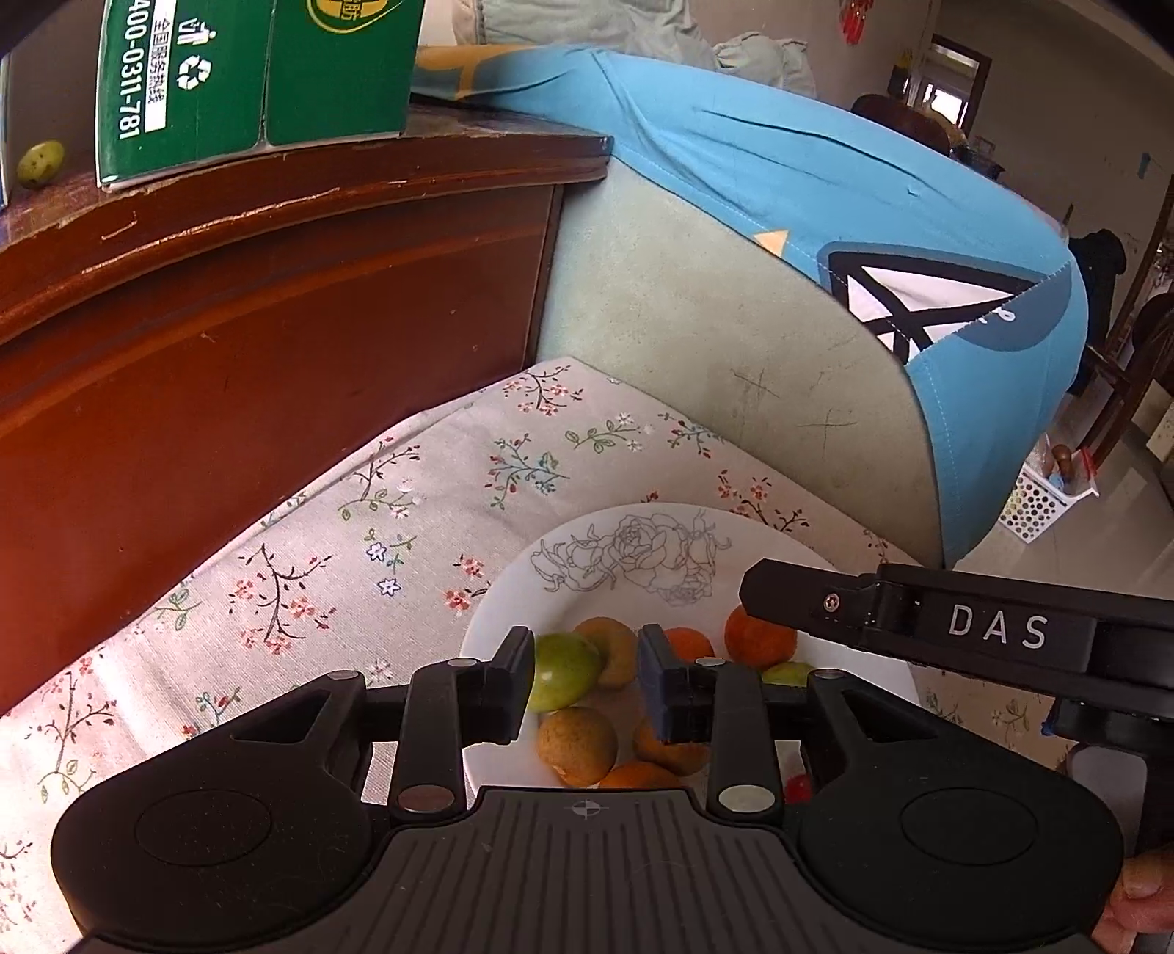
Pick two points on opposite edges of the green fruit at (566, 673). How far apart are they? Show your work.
True size ≈ 2.7 cm
Opposite edges: (562, 707), (571, 632)
Apparent size = sqrt((571 - 562)^2 + (707 - 632)^2) = 76 px
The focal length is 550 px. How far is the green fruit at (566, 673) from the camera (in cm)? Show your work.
Distance from the camera = focal length * true size / apparent size = 550 * 2.7 / 76 = 19.5 cm
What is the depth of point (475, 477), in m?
0.278
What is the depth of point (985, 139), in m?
2.599
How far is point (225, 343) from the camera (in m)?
0.175
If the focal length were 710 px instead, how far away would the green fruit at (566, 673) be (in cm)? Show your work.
Distance from the camera = focal length * true size / apparent size = 710 * 2.7 / 76 = 25.2 cm
